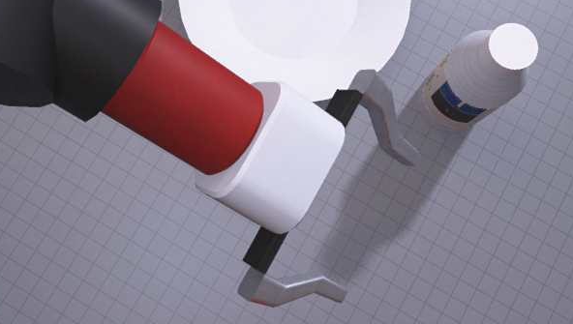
<question>What distance separates the point at [358, 2] from the camera?</question>
<answer>I'd say 510mm.</answer>
<question>What distance separates the bottle at [477, 77] from the camera?</question>
<answer>I'd say 409mm.</answer>
<question>What distance separates the point at [437, 319] from the camera?</question>
<answer>I'd say 470mm.</answer>
<question>What distance separates the plate at [295, 4] from the camera?</question>
<answer>I'd say 506mm.</answer>
<question>What distance separates the point at [164, 51] from the camera?</question>
<answer>I'd say 268mm.</answer>
<question>What distance separates the point at [185, 181] from the camera?</question>
<answer>I'd say 475mm.</answer>
<question>Which is more close to camera, the point at [496, 33] or the point at [507, 256]?</question>
<answer>The point at [496, 33] is in front.</answer>
<question>So how far away from us is the point at [232, 163] in this picture?</question>
<answer>It's about 297mm away.</answer>
